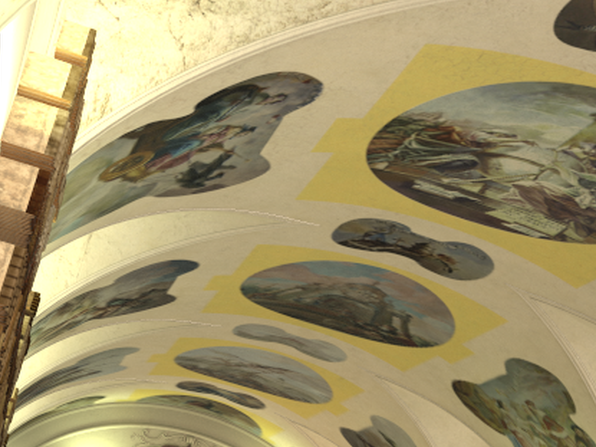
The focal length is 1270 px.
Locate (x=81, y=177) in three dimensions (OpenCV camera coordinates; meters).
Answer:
(-2.18, -0.46, 12.94)

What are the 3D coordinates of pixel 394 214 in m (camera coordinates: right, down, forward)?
(1.34, -0.12, 17.67)

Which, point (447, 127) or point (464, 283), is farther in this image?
point (464, 283)

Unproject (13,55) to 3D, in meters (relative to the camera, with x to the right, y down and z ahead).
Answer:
(-2.30, -1.35, 10.45)

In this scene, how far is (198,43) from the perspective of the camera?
11.6m

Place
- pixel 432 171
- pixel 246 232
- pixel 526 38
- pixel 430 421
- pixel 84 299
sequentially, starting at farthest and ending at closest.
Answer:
pixel 430 421
pixel 84 299
pixel 246 232
pixel 432 171
pixel 526 38

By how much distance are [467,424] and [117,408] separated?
14.5 metres

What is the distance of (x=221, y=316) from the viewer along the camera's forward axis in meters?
25.0

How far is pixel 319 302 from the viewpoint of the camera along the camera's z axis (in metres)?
22.9

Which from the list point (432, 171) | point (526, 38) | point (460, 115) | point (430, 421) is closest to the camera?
point (526, 38)

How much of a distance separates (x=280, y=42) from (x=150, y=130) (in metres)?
1.86

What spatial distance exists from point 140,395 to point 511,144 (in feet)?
75.1

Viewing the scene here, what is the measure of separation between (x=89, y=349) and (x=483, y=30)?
53.3ft

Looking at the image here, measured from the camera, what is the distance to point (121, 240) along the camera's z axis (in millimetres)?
18790

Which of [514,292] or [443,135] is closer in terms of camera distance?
[443,135]

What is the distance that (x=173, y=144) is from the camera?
44.8 ft

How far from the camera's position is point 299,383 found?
97.3 feet

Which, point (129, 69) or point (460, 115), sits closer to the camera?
point (129, 69)

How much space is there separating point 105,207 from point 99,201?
17.6 inches

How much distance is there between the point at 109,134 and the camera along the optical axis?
12.1 m

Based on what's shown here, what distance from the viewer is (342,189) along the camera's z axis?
1680 centimetres

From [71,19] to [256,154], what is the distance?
4.11 metres

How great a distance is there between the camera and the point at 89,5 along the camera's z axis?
1128 cm
